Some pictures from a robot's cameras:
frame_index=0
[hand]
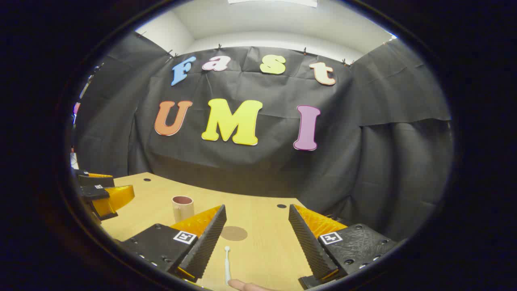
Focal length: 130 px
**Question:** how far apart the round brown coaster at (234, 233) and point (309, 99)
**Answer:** It's about 901 millimetres.

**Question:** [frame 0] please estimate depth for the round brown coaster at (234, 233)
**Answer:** Around 344 millimetres.

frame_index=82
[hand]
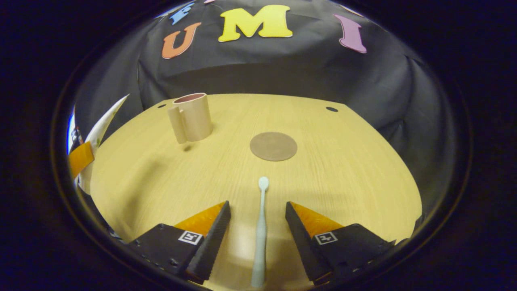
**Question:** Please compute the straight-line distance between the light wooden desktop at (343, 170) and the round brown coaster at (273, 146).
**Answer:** Looks like 141 millimetres.

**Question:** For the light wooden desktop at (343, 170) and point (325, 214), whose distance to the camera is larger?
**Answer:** The light wooden desktop at (343, 170) is the farther one.

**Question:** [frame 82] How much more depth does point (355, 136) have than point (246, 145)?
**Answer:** That's about 42 millimetres.

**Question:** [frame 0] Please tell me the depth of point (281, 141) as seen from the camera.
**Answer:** Around 752 millimetres.

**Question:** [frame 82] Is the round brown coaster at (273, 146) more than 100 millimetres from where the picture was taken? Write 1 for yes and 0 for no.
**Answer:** 1

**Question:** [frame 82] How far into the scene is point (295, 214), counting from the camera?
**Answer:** The camera is 113 millimetres from point (295, 214).

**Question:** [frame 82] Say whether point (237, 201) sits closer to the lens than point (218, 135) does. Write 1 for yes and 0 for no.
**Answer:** 1

